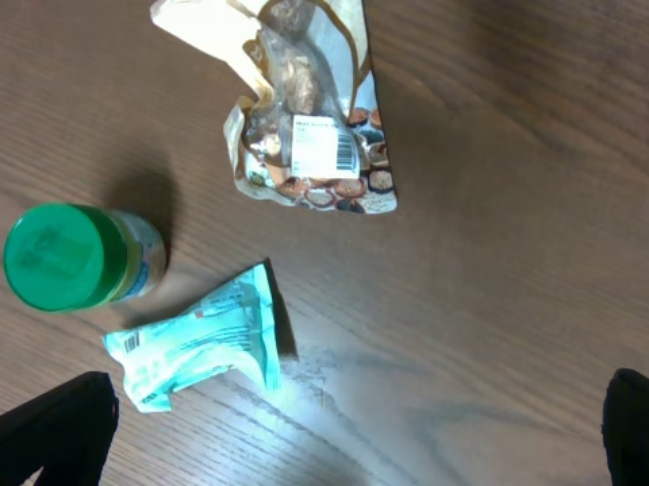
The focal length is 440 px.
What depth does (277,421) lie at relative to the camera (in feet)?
1.065

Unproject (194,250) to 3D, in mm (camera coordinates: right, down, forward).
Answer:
(-99, 6, 335)

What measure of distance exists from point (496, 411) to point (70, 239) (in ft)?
0.987

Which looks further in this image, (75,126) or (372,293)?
(75,126)

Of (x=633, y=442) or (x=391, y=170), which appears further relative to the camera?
(x=391, y=170)

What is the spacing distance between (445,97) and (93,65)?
0.906 ft

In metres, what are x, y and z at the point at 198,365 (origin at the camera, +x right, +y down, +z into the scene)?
(-0.084, 0.081, 0.292)

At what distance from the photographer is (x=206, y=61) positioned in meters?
0.338

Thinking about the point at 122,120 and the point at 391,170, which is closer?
the point at 391,170

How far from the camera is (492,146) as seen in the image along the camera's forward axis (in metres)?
0.314

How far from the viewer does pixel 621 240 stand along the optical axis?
0.996 feet

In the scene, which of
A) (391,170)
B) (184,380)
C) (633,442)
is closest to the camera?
(633,442)

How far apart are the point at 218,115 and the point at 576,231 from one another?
0.903 ft

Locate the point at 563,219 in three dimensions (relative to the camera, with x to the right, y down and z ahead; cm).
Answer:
(16.8, -1.7, 30.8)

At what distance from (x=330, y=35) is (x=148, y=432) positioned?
0.327 meters

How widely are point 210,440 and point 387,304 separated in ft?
0.554

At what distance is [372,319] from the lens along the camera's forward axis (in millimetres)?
320

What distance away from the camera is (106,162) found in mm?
344

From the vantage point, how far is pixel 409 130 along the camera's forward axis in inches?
12.63

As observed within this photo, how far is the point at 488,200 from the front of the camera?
314 mm

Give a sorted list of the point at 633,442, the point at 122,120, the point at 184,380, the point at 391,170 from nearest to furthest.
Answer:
the point at 633,442 < the point at 184,380 < the point at 391,170 < the point at 122,120

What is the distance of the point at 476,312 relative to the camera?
31.2 centimetres

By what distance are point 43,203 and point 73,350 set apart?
12.0 centimetres
